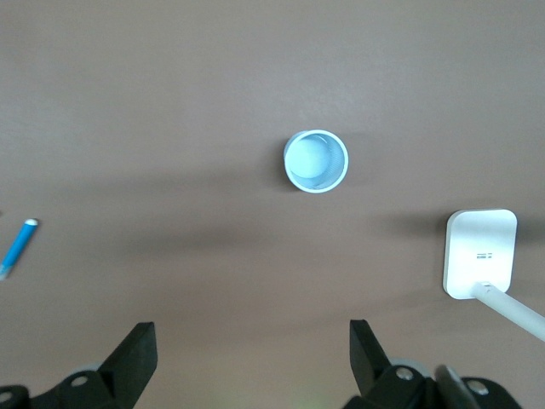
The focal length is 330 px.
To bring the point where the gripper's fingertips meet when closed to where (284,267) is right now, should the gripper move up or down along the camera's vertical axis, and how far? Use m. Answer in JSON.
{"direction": "down", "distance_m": 0.054}

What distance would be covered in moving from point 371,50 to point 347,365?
22.93 inches

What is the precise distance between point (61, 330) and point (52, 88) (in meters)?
0.441

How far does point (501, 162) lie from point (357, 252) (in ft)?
0.969

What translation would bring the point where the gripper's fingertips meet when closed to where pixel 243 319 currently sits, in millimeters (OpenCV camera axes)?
(-47, 157, 462)

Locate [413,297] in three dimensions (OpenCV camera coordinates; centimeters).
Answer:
(26.4, 17.5, 62.3)

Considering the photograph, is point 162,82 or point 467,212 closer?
point 162,82

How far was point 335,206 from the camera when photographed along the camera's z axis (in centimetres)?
58.2

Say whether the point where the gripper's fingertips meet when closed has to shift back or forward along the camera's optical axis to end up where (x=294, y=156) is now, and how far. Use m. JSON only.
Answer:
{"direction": "forward", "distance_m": 0.394}

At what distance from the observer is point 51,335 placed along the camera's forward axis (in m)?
0.625

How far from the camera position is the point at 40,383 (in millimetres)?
648

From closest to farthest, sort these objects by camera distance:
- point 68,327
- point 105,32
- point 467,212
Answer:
point 105,32
point 467,212
point 68,327

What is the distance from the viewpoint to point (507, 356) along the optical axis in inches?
25.82

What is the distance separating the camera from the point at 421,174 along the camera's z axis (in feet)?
1.878

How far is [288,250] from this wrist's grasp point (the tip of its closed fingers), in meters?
0.436

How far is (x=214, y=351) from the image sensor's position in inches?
25.16

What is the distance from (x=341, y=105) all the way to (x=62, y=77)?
1.489 feet

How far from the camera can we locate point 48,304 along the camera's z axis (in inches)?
24.05

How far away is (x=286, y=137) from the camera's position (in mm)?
555

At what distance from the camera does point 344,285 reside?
61.5 centimetres

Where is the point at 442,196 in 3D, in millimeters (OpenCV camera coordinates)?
(298, -17, 582)

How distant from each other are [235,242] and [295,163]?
6.93 inches

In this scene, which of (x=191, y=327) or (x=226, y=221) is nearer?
(x=226, y=221)

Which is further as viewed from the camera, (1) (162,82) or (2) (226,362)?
(2) (226,362)

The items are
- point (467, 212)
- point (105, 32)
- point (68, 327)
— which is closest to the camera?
point (105, 32)

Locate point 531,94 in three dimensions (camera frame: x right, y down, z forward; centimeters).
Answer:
(43.1, -18.7, 54.7)

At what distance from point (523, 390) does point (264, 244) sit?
62.0 centimetres
